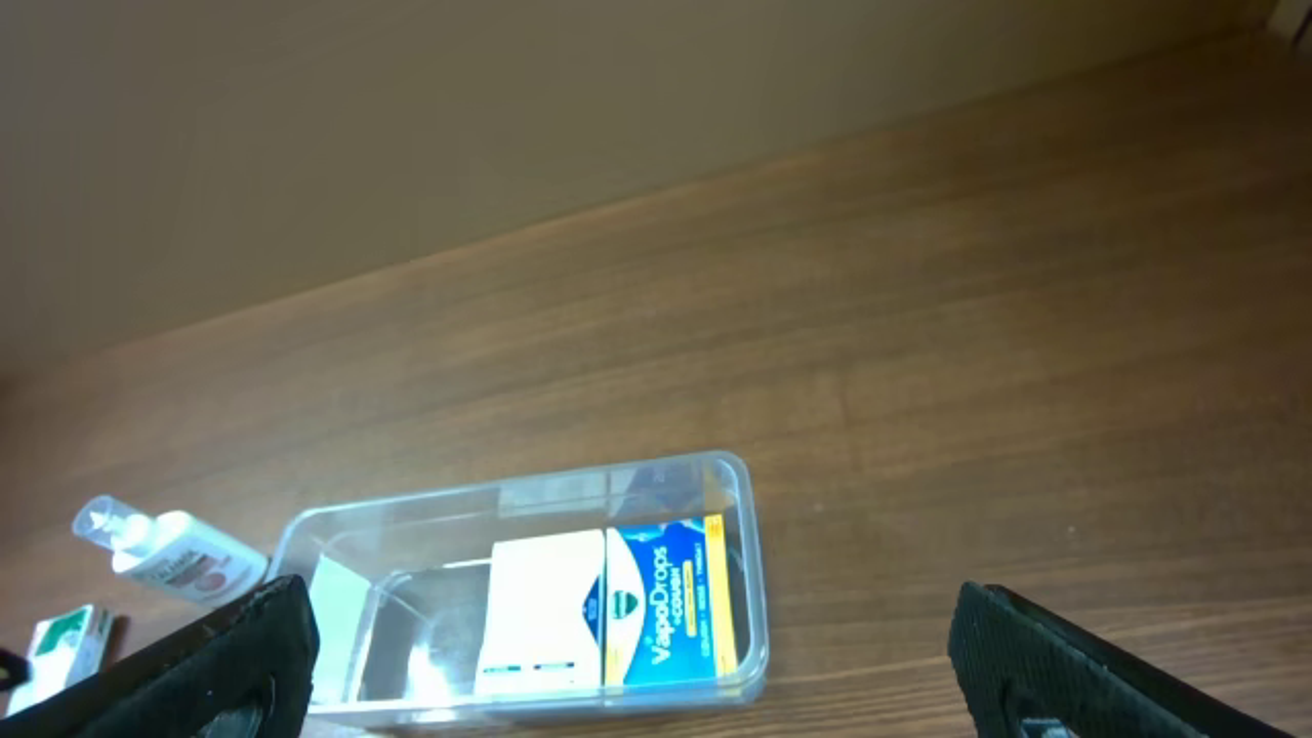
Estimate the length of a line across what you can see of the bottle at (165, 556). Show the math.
Real size ≈ 6.4 cm
Opposite edges: (154, 588), (182, 511)
Apparent size = √((182 - 154)² + (588 - 511)²) = 82 px
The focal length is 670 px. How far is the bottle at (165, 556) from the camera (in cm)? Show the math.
Distance = focal length × real size / apparent size = 670 × 6.4 / 82 = 52.3 cm
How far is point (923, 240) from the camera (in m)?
0.59
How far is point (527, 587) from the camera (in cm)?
44.1
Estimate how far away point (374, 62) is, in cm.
59.8
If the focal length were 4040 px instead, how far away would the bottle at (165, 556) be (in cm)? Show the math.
Distance = focal length × real size / apparent size = 4040 × 6.4 / 82 = 315.3 cm
